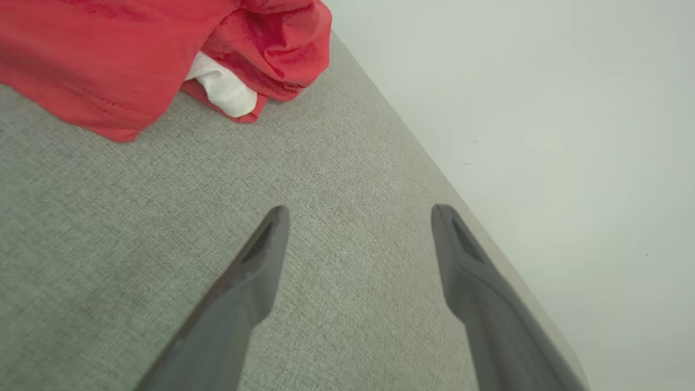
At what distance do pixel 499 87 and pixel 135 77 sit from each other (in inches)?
22.07

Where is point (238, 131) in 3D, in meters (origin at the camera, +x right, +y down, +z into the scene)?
(-0.064, -0.037, 0.206)

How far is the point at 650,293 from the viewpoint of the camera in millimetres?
709

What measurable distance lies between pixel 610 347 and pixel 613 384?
163 mm

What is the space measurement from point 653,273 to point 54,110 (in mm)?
959

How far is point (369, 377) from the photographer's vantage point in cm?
20.0

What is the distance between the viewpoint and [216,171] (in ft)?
0.606

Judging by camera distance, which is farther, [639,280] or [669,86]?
[639,280]

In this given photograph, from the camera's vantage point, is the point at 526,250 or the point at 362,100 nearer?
the point at 362,100

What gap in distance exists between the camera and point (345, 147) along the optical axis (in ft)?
0.934

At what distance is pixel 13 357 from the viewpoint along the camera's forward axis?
4.22 inches

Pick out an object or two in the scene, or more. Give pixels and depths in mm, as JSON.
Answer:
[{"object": "garment", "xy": [113, 28], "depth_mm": 141}]

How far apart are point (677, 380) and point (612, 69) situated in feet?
2.863

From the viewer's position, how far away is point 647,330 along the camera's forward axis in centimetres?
76.1

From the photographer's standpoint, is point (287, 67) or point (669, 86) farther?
point (669, 86)

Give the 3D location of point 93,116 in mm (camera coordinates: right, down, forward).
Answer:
(-105, -33, 143)

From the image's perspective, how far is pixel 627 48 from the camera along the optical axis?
1.650 feet

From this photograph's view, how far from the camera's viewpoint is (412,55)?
0.573 meters
